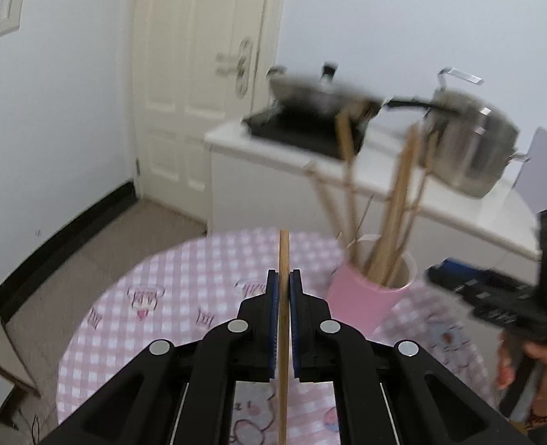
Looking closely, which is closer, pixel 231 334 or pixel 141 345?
pixel 231 334

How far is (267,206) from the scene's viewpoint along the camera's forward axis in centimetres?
55.2

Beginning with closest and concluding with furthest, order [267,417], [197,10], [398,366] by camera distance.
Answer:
[398,366]
[267,417]
[197,10]

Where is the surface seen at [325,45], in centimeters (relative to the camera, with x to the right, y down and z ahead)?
(17.4, -61.1, 70.1)

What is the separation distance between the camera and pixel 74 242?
45.71 inches

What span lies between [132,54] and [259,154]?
1178 millimetres

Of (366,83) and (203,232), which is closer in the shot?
(366,83)

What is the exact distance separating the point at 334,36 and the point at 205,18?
1.816 feet

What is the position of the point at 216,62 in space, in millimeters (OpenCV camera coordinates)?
(-243, -658, 876)

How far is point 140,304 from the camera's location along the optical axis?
0.274 meters

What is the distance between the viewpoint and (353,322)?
24.4cm

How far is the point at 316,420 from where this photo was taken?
19.3cm

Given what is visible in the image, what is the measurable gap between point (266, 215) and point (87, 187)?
1306 mm

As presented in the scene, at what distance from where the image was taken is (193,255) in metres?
0.354

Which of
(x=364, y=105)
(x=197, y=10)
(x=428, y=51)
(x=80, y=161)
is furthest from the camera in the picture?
(x=80, y=161)

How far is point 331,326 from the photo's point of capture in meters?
0.080

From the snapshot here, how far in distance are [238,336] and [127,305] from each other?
26.8cm

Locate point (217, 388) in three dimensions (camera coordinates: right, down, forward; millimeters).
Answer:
(-15, 44, 54)

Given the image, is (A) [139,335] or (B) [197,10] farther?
(B) [197,10]

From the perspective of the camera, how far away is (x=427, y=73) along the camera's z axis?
614mm

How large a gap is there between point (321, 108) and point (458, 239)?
0.401 m

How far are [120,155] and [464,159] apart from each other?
173.4cm

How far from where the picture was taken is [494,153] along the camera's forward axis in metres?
0.386
